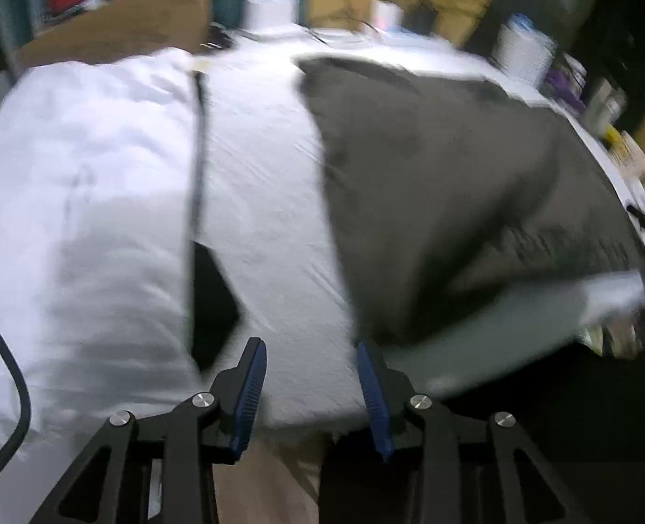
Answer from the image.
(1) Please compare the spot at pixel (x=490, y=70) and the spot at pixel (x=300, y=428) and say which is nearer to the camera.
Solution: The spot at pixel (x=300, y=428).
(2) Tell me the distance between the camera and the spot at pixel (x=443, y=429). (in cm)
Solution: 6.1cm.
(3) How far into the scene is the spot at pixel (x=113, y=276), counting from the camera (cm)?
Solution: 11.3cm.
